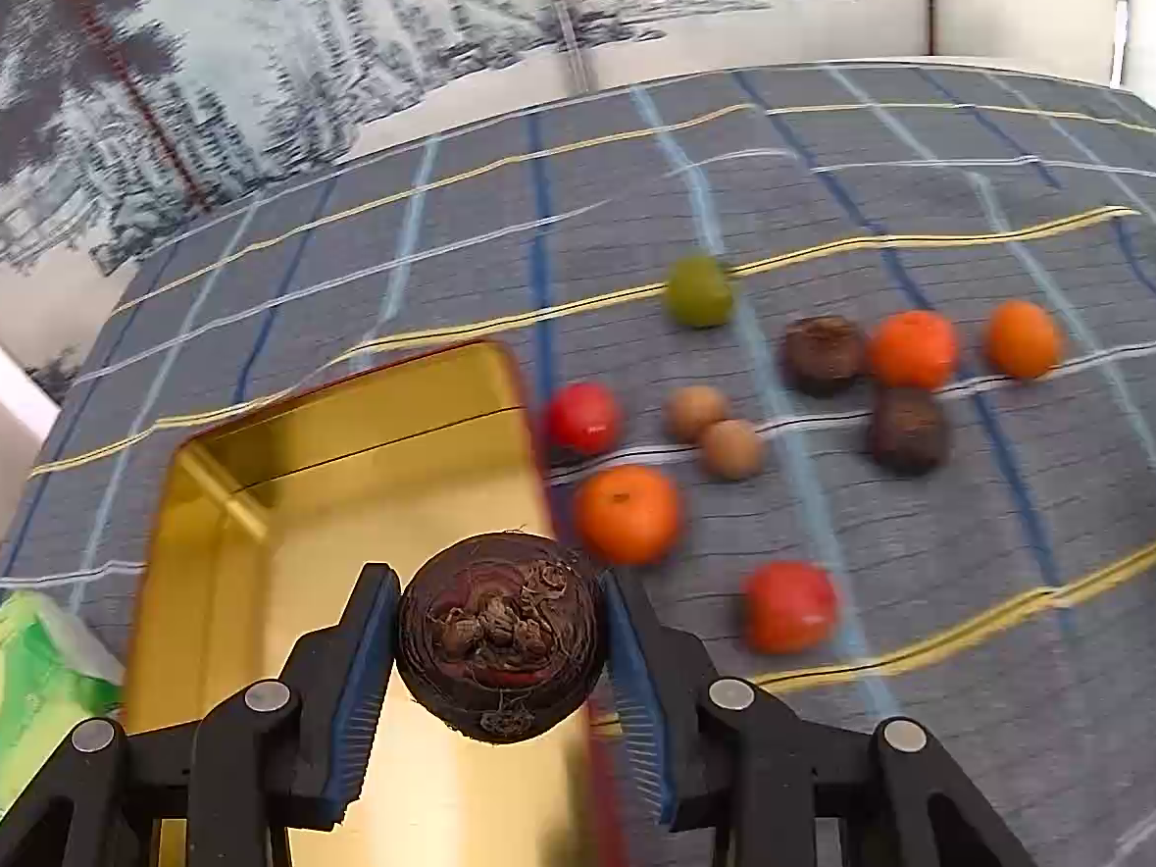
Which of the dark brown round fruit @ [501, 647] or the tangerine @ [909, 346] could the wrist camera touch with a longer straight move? The tangerine.
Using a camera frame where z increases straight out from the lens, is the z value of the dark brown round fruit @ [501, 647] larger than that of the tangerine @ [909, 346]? No.
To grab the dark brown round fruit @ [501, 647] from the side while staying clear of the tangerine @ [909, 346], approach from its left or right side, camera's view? Left.
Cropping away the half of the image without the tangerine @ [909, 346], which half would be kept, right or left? Right.
